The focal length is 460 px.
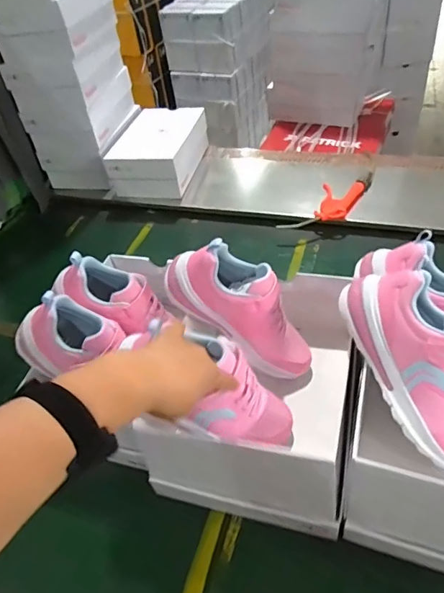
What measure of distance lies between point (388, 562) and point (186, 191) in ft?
2.614

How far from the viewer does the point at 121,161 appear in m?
1.006

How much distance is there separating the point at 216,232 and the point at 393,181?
0.438 m

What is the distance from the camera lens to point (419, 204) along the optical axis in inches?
40.93

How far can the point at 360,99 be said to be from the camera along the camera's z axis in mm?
1447

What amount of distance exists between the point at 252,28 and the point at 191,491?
7.116 ft

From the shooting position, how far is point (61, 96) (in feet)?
3.114

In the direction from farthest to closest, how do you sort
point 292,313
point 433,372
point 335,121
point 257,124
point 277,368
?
point 257,124
point 335,121
point 292,313
point 277,368
point 433,372

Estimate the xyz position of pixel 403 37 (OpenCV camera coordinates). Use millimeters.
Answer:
(725, -1034, 1752)

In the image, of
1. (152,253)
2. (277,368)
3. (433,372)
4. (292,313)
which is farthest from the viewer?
(152,253)

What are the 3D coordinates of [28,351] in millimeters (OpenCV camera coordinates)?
(-254, 71, 615)

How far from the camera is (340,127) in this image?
1474mm

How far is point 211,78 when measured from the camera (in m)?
2.183

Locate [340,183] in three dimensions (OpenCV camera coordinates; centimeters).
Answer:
(28.0, -26.8, 107.0)

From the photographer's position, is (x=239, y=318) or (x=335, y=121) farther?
(x=335, y=121)

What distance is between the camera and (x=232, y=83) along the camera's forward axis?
7.081ft

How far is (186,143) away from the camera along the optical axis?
1.061m

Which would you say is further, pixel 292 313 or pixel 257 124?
pixel 257 124

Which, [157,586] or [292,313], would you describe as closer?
[157,586]

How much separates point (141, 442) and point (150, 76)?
208.2 cm

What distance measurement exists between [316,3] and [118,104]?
698 millimetres

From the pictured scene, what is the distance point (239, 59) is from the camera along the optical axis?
7.100 ft

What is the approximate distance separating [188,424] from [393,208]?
0.786 meters
